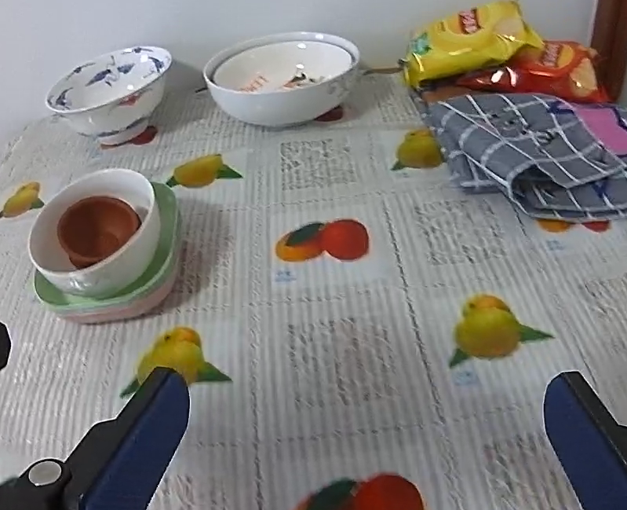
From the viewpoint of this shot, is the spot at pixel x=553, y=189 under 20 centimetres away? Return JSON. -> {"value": false}
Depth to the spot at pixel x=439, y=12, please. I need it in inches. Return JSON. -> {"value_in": 25.1}
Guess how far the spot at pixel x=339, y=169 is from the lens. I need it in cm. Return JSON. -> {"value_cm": 50.6}
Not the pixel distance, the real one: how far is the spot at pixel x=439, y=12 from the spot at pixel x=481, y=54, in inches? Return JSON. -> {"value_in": 6.1}
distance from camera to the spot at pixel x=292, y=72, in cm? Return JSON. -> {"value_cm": 63.7}
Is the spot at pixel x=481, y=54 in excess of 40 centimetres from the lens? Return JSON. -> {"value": true}
